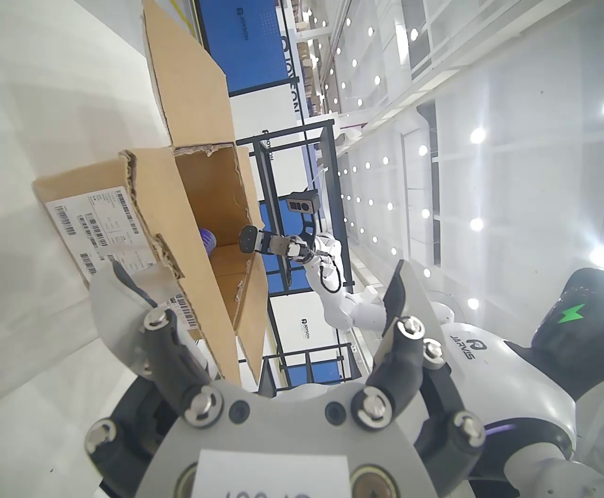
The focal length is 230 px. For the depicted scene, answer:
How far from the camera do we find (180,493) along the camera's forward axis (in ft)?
0.14

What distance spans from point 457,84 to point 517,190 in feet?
7.30

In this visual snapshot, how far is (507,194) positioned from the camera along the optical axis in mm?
3493

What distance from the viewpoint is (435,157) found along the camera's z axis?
453.4 cm

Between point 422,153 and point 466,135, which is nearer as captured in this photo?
point 466,135

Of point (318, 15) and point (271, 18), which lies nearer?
point (271, 18)

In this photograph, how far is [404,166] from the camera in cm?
527.1

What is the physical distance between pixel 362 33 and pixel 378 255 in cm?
556.8

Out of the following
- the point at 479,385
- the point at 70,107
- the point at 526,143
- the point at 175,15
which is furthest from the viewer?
the point at 526,143

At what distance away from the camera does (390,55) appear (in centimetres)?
430.7

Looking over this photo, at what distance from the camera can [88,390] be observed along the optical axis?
0.24 m

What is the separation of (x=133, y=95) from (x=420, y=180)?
18.878ft

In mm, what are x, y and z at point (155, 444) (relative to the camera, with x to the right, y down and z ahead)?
(-45, 65, 71)

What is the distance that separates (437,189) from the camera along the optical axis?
466.3cm

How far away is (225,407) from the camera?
0.185 ft

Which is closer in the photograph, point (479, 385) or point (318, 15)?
point (479, 385)

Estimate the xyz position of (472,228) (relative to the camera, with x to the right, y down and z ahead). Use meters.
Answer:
(3.473, -0.457, 4.122)

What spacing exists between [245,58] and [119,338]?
12.041ft

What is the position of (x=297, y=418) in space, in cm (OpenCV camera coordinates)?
(0.2, 4.0, 5.4)

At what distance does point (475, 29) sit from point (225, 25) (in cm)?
373.9

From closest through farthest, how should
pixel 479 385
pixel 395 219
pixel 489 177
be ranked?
pixel 479 385 < pixel 489 177 < pixel 395 219

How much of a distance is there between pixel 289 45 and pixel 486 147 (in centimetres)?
358.9

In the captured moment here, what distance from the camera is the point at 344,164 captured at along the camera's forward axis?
23.936ft
